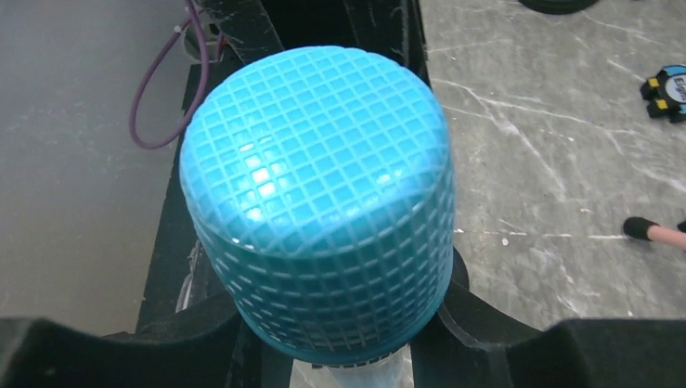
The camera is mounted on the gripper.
What's the depth to the surface at 671,119? Measure in inches. Answer: 14.8 in
Compute the norm of the vector from the surface at 511,17 to the surface at 206,323. Measure in inches. Answer: 19.5 in
Is the surface at 505,184 at less than 40 in from the camera? Yes or no? Answer: Yes
How far are the surface at 671,119 and the surface at 50,64 from each other? Measure in inches. Answer: 30.5 in
Please tell me the depth of the surface at 206,323 as seen from the camera. Measure in inches. Answer: 3.0 in
Measure the surface at 224,116 to the surface at 233,157, straight line. Measure in inches. Answer: 0.4 in
How far does the camera sit from the surface at 224,116? Measure in inches. Answer: 2.7 in
Estimate the camera's range to the surface at 511,17. Measure in inches. Answer: 18.0 in
